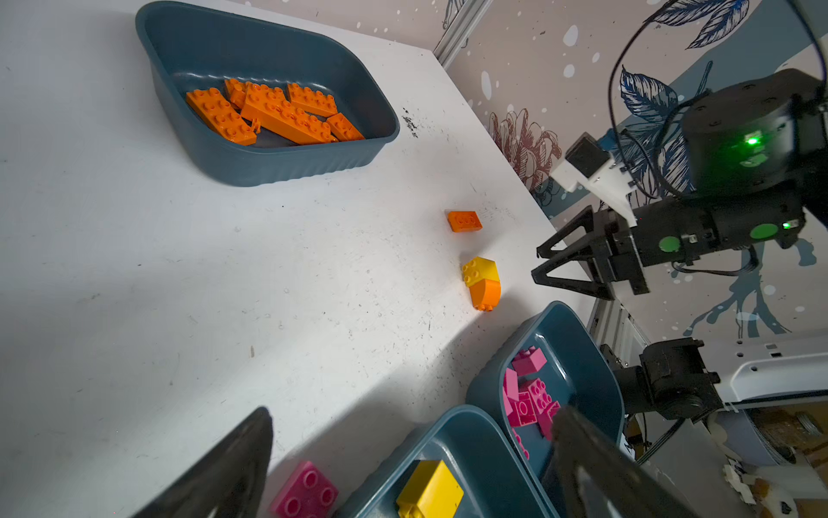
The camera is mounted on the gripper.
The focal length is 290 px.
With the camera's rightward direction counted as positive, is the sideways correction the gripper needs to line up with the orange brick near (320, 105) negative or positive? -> negative
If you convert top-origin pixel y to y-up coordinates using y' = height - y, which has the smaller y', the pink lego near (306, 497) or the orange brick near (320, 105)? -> the pink lego
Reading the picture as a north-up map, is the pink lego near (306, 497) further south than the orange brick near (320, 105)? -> yes
